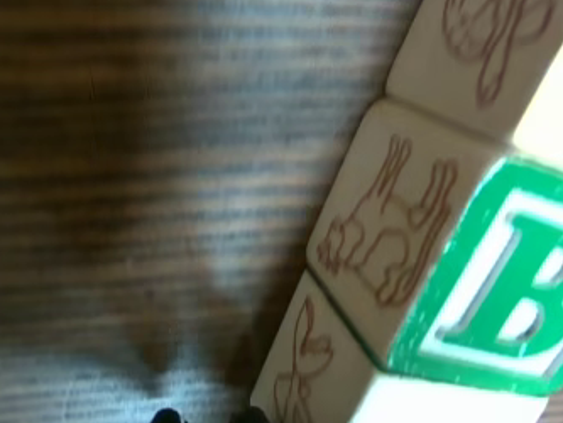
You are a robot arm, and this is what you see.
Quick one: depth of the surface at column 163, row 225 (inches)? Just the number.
3.4

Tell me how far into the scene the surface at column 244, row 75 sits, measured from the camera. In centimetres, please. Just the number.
8.2

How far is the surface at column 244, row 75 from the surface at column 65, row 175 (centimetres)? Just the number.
3.1

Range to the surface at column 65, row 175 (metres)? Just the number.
0.080

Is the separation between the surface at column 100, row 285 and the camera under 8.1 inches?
Yes.

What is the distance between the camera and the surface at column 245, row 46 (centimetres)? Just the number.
8.1

